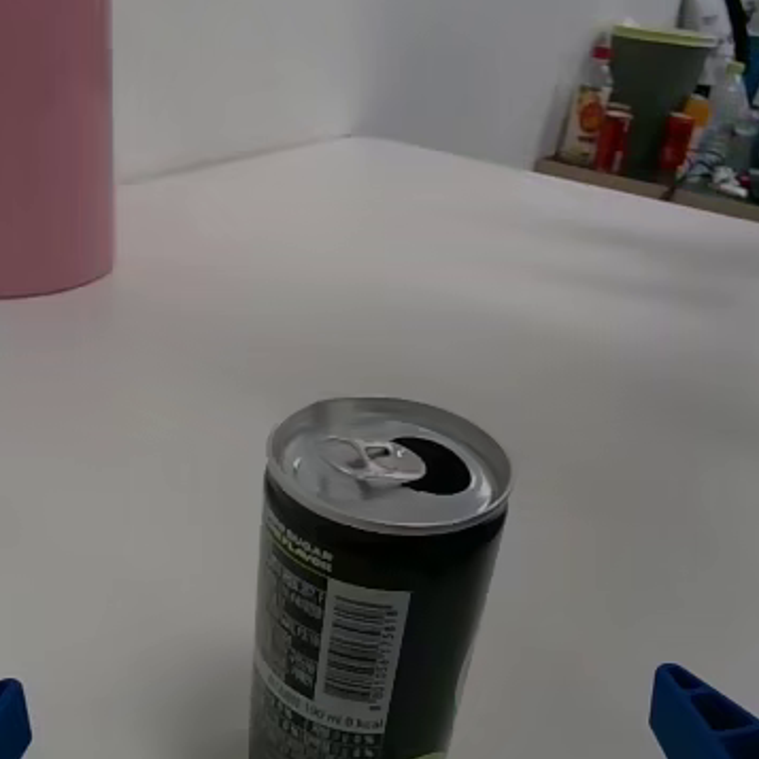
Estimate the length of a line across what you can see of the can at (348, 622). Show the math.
Physical span: about 4.8 cm
Opposite edges: (258, 617), (474, 631)
Span in pixels = sqrt((474 - 258)^2 + (631 - 617)^2) = 216 px
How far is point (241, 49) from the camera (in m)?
0.787
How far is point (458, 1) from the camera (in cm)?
110.3
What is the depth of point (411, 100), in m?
1.088
